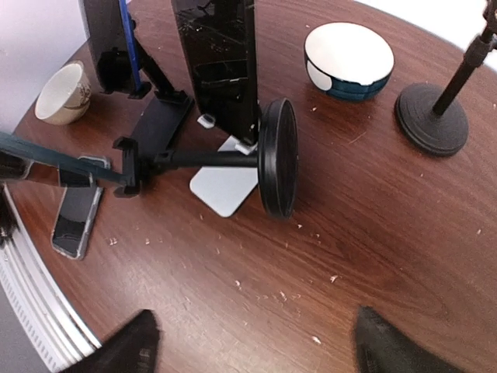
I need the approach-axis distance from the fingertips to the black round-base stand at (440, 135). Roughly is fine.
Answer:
21 cm
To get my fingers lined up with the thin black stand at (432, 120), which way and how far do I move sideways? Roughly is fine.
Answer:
Right: 23 cm
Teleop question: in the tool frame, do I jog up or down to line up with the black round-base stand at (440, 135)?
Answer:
Up
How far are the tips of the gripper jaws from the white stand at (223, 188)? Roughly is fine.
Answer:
22 cm
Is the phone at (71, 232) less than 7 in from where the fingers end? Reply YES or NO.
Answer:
NO
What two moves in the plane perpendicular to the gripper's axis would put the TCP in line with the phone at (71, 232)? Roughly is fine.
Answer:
Left: 26 cm, then down: 10 cm
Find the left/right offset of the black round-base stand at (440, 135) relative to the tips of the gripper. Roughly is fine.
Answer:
Right: 23 cm
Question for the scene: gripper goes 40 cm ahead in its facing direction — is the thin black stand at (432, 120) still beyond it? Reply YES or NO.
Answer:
NO
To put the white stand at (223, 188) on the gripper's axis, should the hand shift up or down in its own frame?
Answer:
Down
